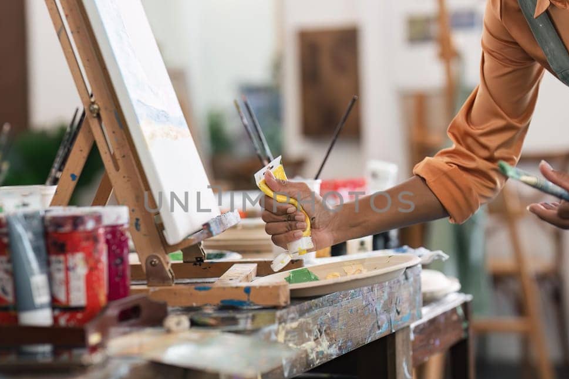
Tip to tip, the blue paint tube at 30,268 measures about 0.15 m.
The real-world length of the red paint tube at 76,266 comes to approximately 0.15 m.
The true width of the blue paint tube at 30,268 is 0.04 m.
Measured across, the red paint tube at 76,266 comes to 0.07 m.
